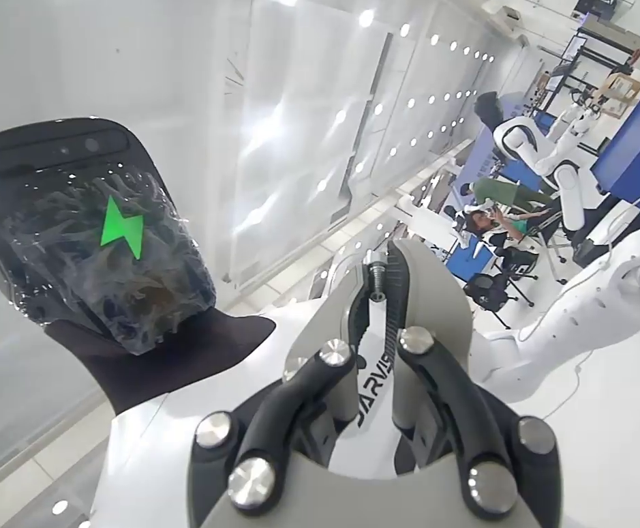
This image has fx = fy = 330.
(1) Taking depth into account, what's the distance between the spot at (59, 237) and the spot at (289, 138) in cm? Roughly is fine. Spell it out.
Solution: four hundred nineteen centimetres
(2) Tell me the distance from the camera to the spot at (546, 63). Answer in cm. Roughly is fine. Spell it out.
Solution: five hundred twenty-seven centimetres
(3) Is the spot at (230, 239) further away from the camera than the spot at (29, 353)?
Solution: yes
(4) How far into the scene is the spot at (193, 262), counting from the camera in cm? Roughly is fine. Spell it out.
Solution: thirty-four centimetres
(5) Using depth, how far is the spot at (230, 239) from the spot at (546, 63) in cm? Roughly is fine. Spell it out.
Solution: six hundred thirty-one centimetres
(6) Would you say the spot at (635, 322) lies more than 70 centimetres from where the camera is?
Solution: no
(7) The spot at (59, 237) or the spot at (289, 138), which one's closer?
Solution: the spot at (59, 237)
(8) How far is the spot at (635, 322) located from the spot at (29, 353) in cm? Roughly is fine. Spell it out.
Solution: three hundred seventy-six centimetres
